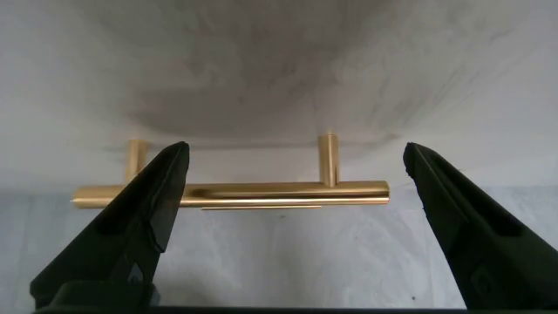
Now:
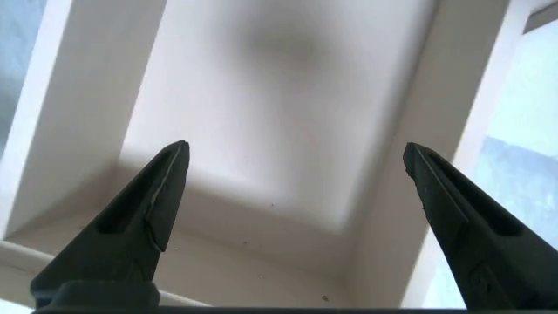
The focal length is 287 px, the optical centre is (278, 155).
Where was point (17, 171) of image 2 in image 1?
out of view
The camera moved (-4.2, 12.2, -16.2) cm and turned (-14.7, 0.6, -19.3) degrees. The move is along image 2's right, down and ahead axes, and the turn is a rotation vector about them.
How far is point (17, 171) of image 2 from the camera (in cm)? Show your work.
In image 1: out of view, so can't triangulate
Depth by eye ≈ 22.0 cm
